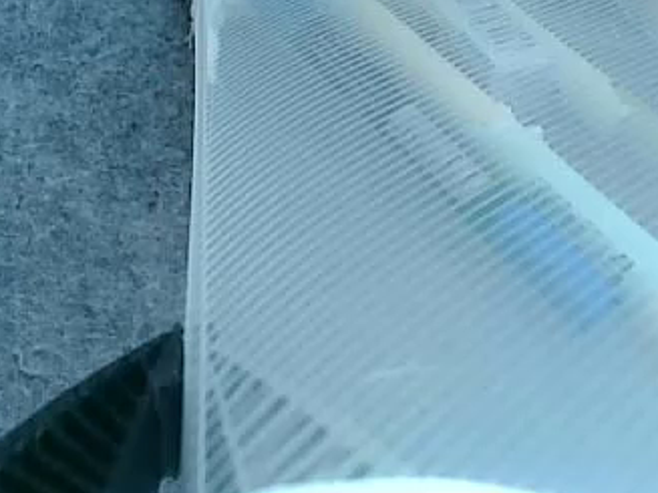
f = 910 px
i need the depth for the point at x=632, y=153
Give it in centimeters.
About 23.9cm.
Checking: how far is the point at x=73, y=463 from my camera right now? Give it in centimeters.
It's 10.4cm away.
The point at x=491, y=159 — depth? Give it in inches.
The point at x=491, y=159 sits about 8.9in away.
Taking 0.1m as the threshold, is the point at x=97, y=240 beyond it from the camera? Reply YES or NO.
YES
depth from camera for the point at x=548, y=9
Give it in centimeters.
It's roughly 24.0cm from the lens.
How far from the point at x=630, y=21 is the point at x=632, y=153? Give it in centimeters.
My estimate is 3.5cm.
